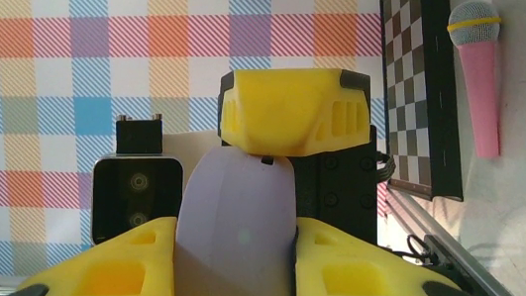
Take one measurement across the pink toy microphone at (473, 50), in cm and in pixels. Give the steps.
True size: about 14.6 cm
Edges: (472, 129), (474, 1)
Size in pixels = sqrt((474 - 472)^2 + (129 - 1)^2) = 128 px
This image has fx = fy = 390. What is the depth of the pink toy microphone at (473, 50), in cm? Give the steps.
Depth = focal length * true size / size in pixels = 390 * 14.6 / 128 = 44.5 cm
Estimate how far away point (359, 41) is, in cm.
79.9
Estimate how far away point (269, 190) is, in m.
0.084
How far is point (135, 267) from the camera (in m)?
0.070
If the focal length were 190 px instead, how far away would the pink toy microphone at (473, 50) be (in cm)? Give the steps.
Depth = focal length * true size / size in pixels = 190 * 14.6 / 128 = 21.7 cm
